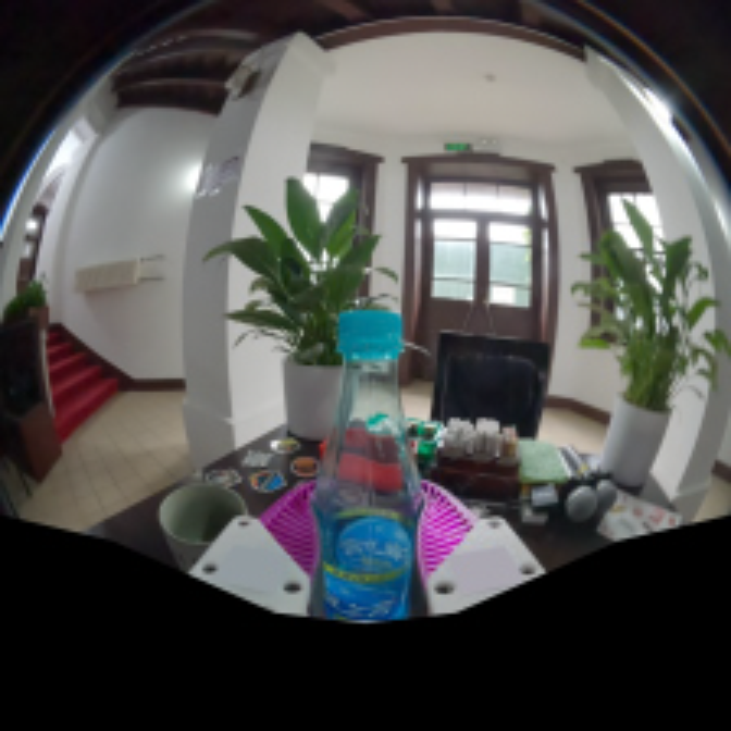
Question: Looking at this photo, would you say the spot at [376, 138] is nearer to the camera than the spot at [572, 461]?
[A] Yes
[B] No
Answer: [B]

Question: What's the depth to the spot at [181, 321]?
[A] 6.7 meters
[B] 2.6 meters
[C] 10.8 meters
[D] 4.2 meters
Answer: [B]

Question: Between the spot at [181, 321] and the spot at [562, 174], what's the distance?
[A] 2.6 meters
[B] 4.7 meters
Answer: [B]

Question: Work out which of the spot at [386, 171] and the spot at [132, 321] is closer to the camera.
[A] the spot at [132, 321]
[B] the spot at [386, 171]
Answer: [A]

